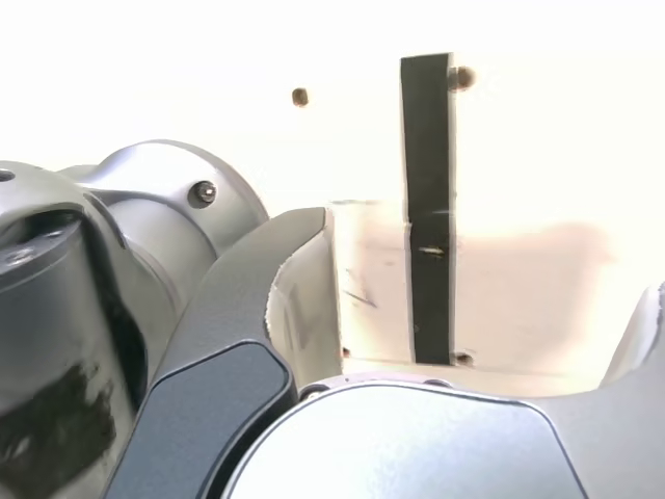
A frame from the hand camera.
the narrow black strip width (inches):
0.7
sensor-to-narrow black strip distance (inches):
6.2
